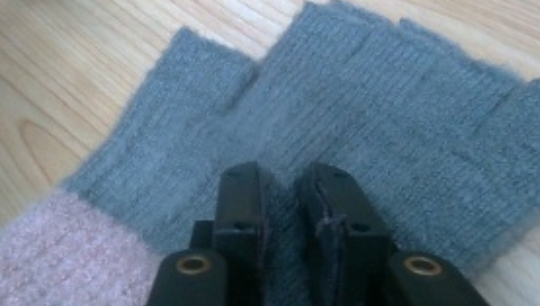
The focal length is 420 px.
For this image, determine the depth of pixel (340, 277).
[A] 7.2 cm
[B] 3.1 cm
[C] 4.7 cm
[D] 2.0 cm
[A]
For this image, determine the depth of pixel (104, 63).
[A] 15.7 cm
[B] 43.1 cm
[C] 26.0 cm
[A]
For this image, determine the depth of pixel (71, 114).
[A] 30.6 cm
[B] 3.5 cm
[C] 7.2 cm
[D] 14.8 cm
[D]
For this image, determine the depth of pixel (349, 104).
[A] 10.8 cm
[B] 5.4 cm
[A]
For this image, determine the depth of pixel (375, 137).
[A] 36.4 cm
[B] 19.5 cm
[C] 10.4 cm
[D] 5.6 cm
[C]
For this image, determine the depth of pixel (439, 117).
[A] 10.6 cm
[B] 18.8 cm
[A]
